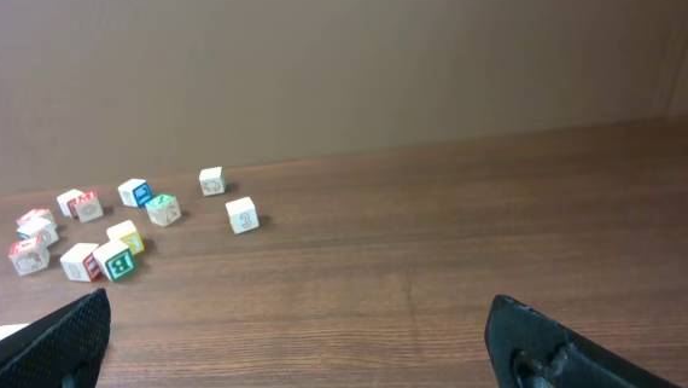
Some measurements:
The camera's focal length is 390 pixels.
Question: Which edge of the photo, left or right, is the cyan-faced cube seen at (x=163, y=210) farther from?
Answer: right

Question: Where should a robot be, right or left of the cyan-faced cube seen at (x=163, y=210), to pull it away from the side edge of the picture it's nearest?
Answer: right

